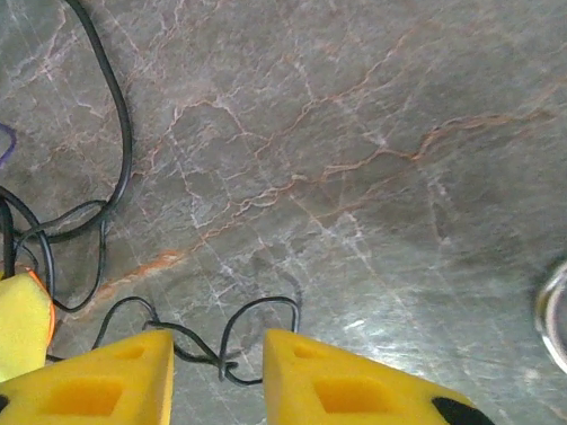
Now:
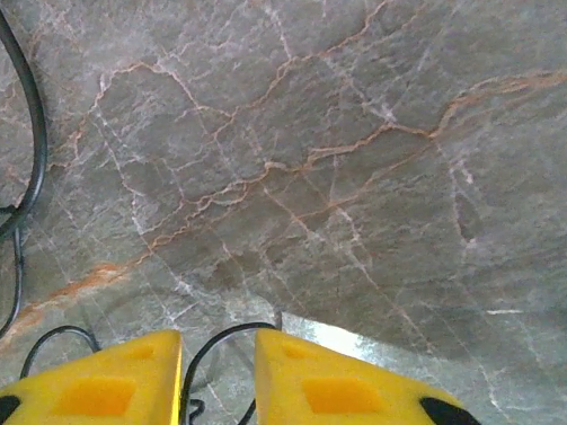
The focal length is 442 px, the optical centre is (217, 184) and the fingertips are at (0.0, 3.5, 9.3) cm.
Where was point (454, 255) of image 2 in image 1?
[433, 250]
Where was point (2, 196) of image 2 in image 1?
[94, 195]
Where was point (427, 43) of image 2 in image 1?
[410, 91]
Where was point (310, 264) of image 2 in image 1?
[324, 254]
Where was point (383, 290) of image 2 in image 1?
[379, 276]
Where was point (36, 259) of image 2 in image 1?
[115, 246]
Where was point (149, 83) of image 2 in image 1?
[209, 115]
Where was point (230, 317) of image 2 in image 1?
[261, 295]
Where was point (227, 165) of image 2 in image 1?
[264, 176]
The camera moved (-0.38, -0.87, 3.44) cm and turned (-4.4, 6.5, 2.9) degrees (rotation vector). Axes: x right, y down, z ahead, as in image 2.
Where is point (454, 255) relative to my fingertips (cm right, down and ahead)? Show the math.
Same point in image 1: (433, 250)
Lens distortion: small
With the camera's turn undone = (433, 250) rotated by (4.4, -6.5, -2.9) degrees = (375, 204)
Disparity in x = 375 - 454 = -79 px
Pixels from centre = 375 - 217 = 158 px
Depth = (focal length * move right - pixels from centre * move ahead) / disparity = (442 * (-0.38) - 158 * 3.44) / (-79) = (-167.96 - 543.52) / (-79) = -711.48 / (-79) = 9.0 cm
Right of the camera = (x - centre x) * depth / focal length = (454 - 217) * 9.0 / 442 = 4.8 cm
Down from the camera = (y - centre y) * depth / focal length = (255 - 184) * 9.0 / 442 = 1.4 cm
Offset = (right, down, depth) - fingertips = (4.8, 1.4, 9.0) - (0.0, 3.5, 9.3) = (4.8, -2.1, -0.3) cm
Between the fingers? no
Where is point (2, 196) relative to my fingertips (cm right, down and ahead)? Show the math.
Same point in image 1: (94, 195)
Lens distortion: small
With the camera's turn undone = (94, 195) rotated by (4.4, -6.5, -2.9) degrees = (38, 169)
Disparity in x = 38 - 2 = 36 px
Pixels from centre = 38 - 217 = -179 px
Depth = (focal length * move right - pixels from centre * move ahead) / disparity = (442 * (-0.38) - (-179) * 3.44) / 36 = (-167.96 - (-615.76)) / 36 = 447.8 / 36 = 12.4 cm
Right of the camera = (x - centre x) * depth / focal length = (2 - 217) * 12.4 / 442 = -6.0 cm
Down from the camera = (y - centre y) * depth / focal length = (196 - 184) * 12.4 / 442 = 0.3 cm
Offset = (right, down, depth) - fingertips = (-6.0, 0.3, 12.4) - (0.0, 3.5, 9.3) = (-6.0, -3.2, 3.1) cm
Between the fingers? no
